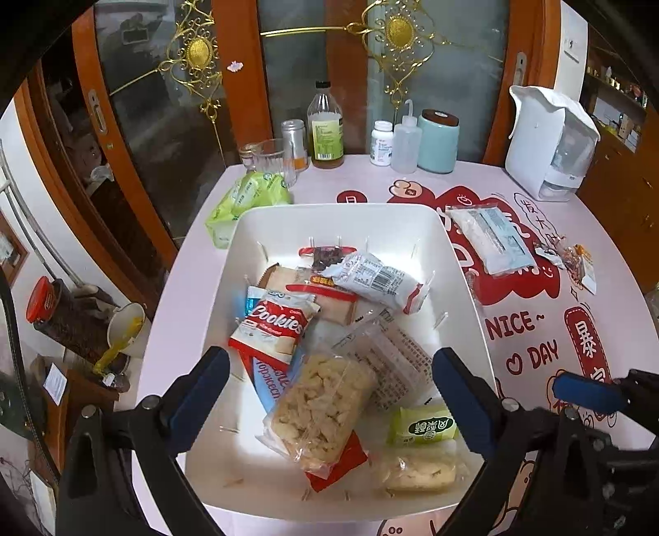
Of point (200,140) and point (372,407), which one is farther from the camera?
Point (200,140)
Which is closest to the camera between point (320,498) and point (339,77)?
Point (320,498)
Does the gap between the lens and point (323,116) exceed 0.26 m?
Yes
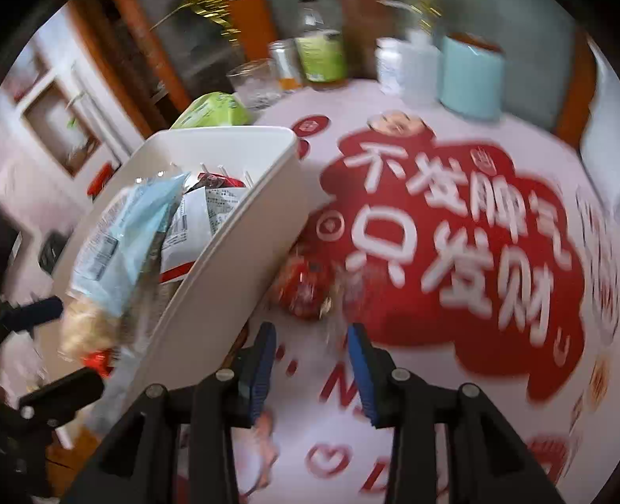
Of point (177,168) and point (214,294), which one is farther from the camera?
Point (177,168)
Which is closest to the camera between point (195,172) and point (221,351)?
Point (221,351)
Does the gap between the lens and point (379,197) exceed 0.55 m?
No
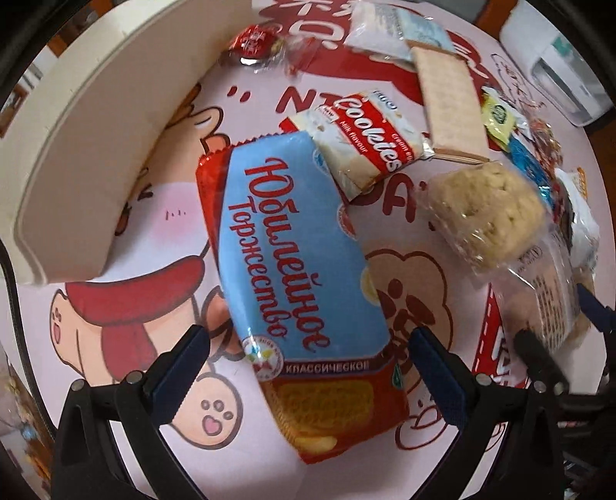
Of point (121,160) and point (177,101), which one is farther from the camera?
Point (177,101)
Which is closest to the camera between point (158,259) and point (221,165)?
Point (221,165)
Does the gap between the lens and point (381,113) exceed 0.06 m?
Yes
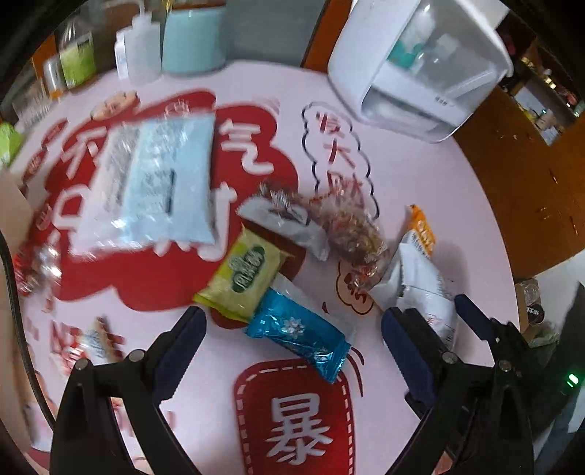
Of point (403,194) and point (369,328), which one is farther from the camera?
Point (403,194)
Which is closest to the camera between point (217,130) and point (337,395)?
Point (337,395)
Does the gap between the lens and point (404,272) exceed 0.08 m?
Yes
